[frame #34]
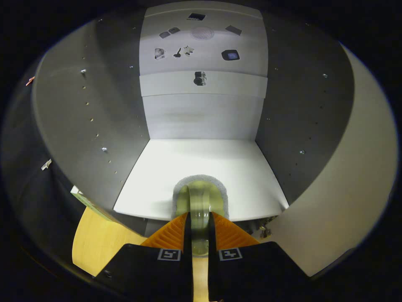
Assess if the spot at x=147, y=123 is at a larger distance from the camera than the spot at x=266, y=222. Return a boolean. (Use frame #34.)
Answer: True
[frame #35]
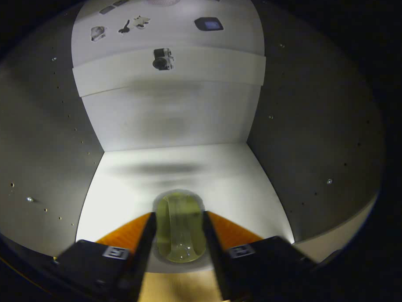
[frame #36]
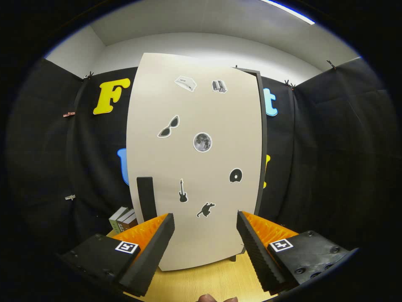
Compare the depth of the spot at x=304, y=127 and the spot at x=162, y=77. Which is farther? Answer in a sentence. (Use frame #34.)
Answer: That would be the spot at x=162, y=77.
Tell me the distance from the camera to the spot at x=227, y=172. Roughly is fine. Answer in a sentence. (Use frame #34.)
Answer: The camera is 293mm from the spot at x=227, y=172.
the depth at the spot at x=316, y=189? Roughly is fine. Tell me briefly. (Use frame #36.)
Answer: About 789mm from the camera.
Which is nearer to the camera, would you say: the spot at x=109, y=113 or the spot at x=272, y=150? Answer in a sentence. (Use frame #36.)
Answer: That's the spot at x=109, y=113.
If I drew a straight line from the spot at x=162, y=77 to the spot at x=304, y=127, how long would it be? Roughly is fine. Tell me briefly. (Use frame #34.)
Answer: Straight line: 345mm.
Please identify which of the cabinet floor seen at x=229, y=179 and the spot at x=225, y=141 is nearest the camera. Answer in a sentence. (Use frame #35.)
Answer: The nearer one is the cabinet floor seen at x=229, y=179.
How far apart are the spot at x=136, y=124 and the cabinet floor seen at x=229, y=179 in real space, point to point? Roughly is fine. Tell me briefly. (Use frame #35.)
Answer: approx 205mm
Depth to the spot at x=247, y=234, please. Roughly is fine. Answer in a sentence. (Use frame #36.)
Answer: The spot at x=247, y=234 sits about 96mm away.
